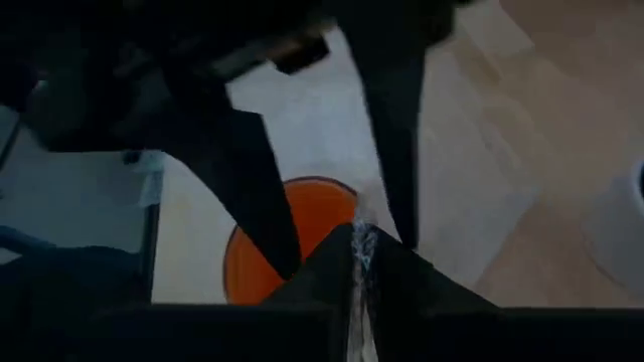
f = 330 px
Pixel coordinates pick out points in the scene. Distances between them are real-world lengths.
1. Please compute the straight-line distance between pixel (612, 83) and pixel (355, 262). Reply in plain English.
distance from pixel (612, 83) to pixel (355, 262) is roughly 0.308 meters
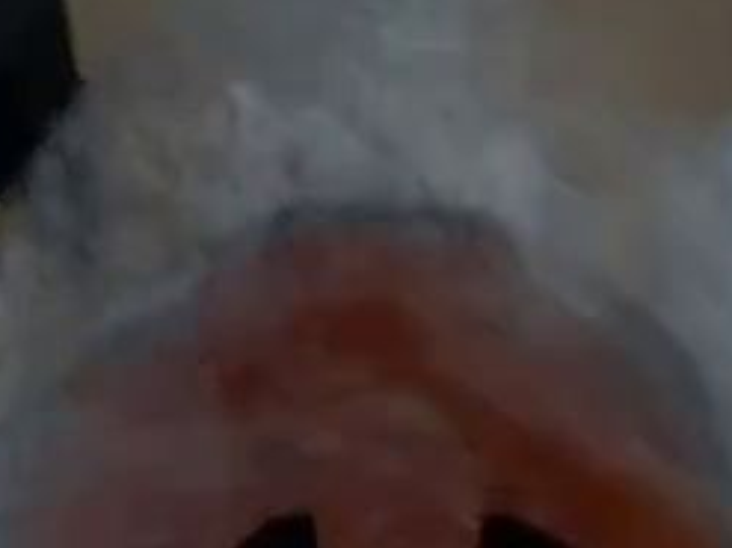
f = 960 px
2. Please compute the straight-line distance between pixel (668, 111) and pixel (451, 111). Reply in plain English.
distance from pixel (668, 111) to pixel (451, 111) is roughly 0.045 meters
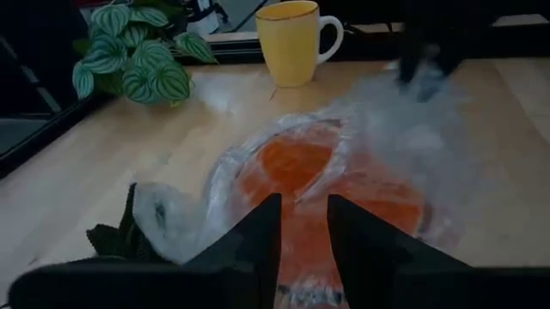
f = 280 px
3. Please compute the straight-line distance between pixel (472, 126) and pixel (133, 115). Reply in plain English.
distance from pixel (472, 126) to pixel (133, 115) is roughly 0.459 meters
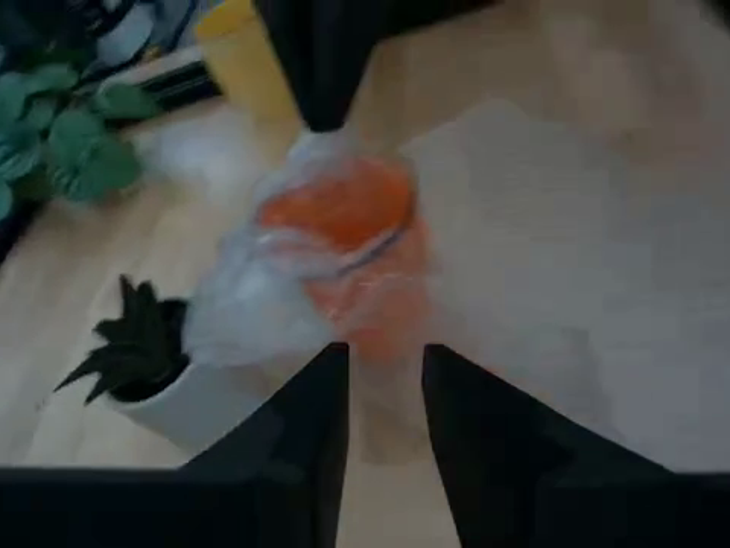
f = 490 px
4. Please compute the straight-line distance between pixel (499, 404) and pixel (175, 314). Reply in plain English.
distance from pixel (499, 404) to pixel (175, 314) is roughly 0.244 meters
